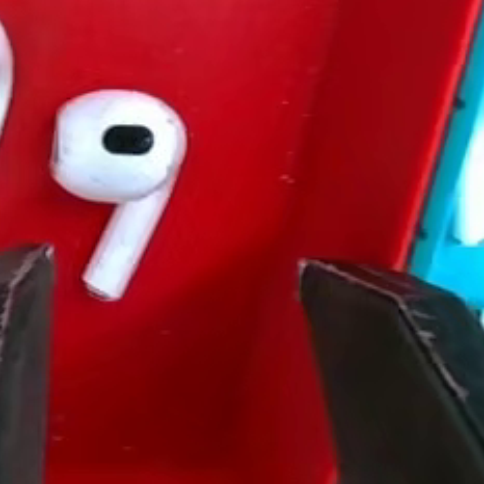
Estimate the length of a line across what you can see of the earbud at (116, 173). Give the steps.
Real size ≈ 3.0 cm
Edges: (104, 300), (125, 91)
Size in the image = sqrt((125 - 104)^2 + (300 - 91)^2) = 210 px
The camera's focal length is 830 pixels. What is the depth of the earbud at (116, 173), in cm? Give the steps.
Distance from the camera = focal length * real size / size in the image = 830 * 3.0 / 210 = 11.9 cm
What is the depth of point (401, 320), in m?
0.08
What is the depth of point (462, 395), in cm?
7.0
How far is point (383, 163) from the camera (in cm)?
10.1
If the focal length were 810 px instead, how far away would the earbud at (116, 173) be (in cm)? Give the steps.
Distance from the camera = focal length * real size / size in the image = 810 * 3.0 / 210 = 11.6 cm
